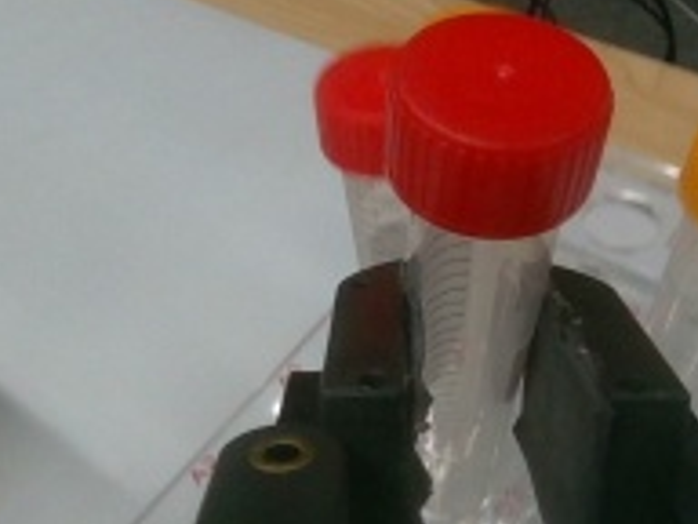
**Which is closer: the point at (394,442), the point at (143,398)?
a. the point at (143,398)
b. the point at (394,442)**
b.

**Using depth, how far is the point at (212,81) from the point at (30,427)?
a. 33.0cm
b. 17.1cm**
b.

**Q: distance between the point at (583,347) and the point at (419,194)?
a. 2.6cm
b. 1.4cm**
a.

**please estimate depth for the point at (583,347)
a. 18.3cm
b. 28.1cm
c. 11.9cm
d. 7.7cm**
d.

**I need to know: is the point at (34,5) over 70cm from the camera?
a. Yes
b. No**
b.

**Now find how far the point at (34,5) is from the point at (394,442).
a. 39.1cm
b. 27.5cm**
a.

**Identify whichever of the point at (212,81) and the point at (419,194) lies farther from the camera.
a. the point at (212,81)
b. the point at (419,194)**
a.

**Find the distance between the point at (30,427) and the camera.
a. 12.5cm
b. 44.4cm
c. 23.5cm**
c.

